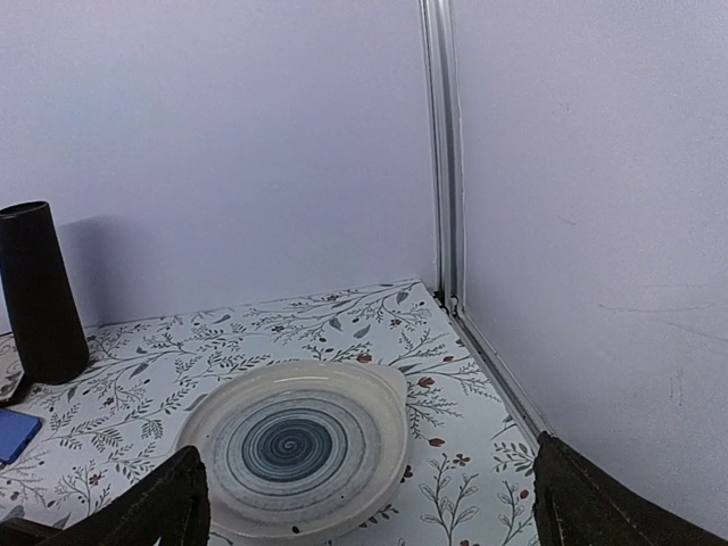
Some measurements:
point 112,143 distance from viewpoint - 414 millimeters
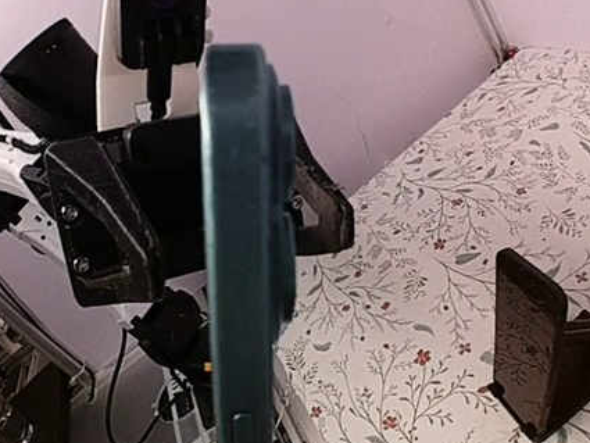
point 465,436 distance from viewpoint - 372 millimeters
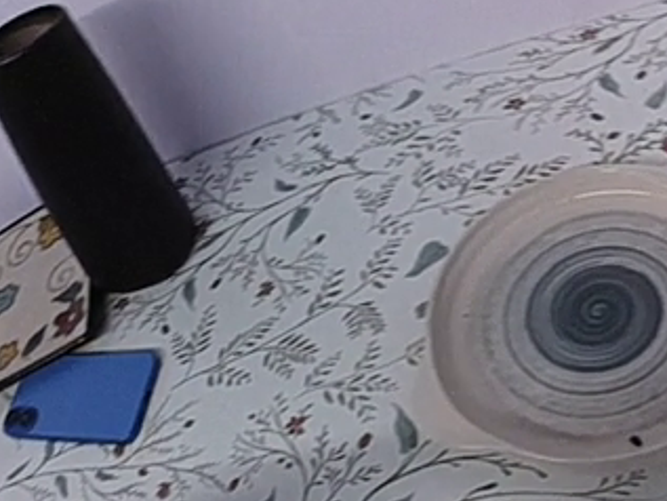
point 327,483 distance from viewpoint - 377 millimeters
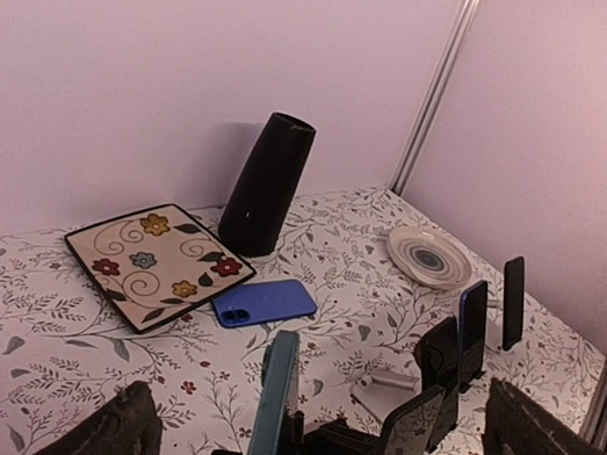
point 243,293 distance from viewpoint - 545 millimeters
